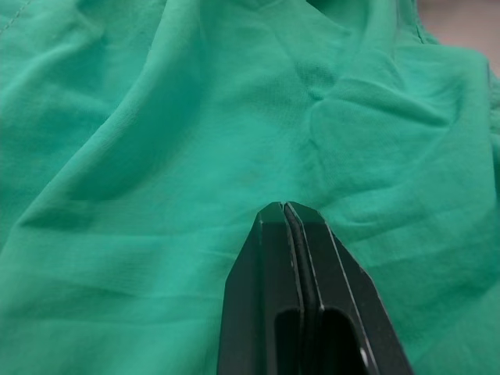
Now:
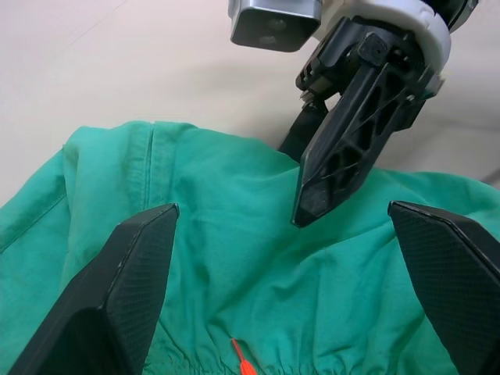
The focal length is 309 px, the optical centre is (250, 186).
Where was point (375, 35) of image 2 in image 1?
out of view
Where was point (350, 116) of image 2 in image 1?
moved
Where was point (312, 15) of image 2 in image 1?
out of view
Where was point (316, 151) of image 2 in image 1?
moved
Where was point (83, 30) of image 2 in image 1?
out of view
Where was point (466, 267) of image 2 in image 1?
on the gripper
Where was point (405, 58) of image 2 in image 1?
out of view
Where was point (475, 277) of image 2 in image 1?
on the gripper
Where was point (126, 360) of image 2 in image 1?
on the gripper
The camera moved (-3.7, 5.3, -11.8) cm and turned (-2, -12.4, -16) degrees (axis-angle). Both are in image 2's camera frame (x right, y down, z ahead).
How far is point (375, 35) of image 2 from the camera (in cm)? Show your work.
Match in image 1: out of view, so can't triangulate
Depth by eye ~ 13.1 cm
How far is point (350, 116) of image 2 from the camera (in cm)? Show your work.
Match in image 1: it moved, so can't triangulate
Depth by eye ~ 12.6 cm
